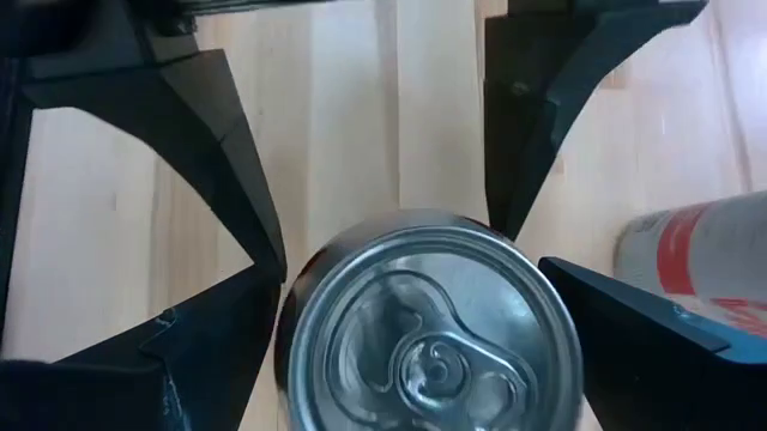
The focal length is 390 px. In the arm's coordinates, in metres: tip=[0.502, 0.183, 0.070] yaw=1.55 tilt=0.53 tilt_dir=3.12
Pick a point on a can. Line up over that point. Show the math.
Can: pixel (427, 343)
Spot straight below the gripper: (417, 280)
Gap right in the picture ~ -0.001 m
Gap up in the picture ~ -0.012 m
Picture right, in the arm's axes = (cos(yaw), sin(yaw)) = (cos(1.55), sin(1.55)) = (0.021, 1.000)
Picture up, in the arm's axes = (-sin(yaw), cos(yaw)) = (-1.000, 0.021)
Move = gap right * picture right + gap up * picture up = -0.001 * (0.021, 1.000) + (-0.012) * (-1.000, 0.021) = (0.012, -0.001) m
Goal = tip + move = (0.502, 0.183) + (0.012, -0.001) = (0.514, 0.182) m
Distance to move = sqrt(0.012**2 + (-0.001)**2) = 0.012 m
Already lined up (within 0.02 m)? 0.012 < 0.02, so yes
